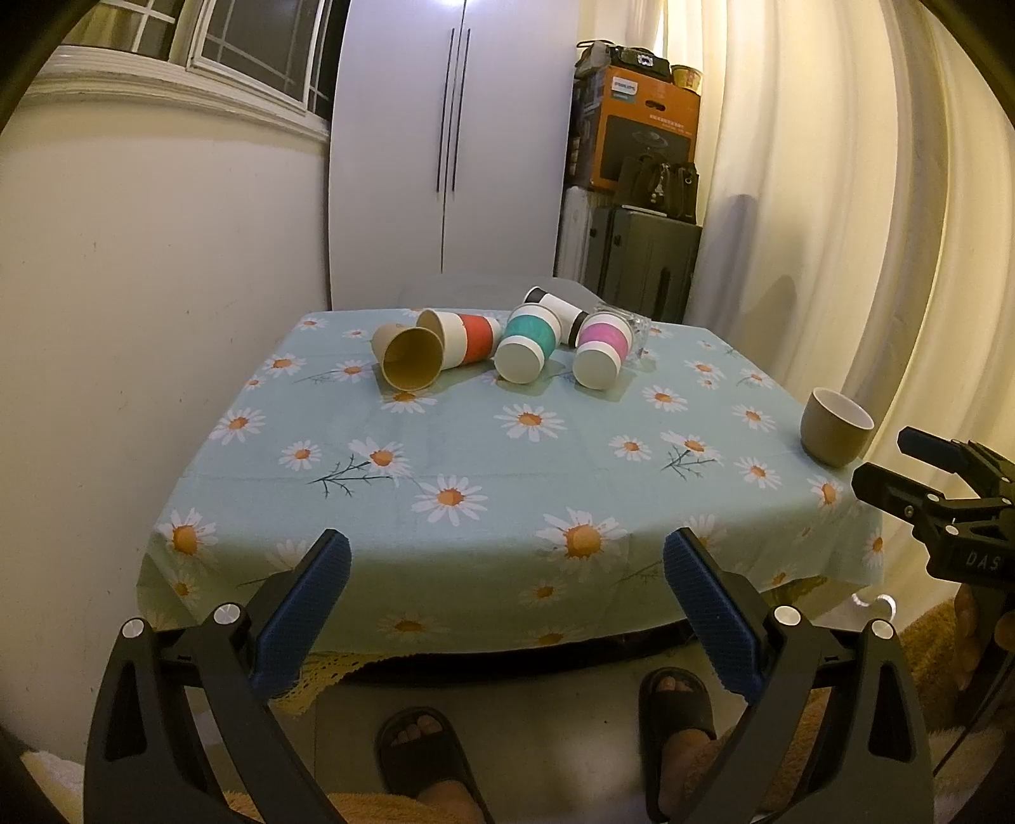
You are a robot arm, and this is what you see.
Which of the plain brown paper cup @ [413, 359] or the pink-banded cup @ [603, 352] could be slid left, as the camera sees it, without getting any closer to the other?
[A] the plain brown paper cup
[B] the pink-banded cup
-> [A]
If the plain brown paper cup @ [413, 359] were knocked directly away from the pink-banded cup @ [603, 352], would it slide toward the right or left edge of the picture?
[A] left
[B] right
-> [A]
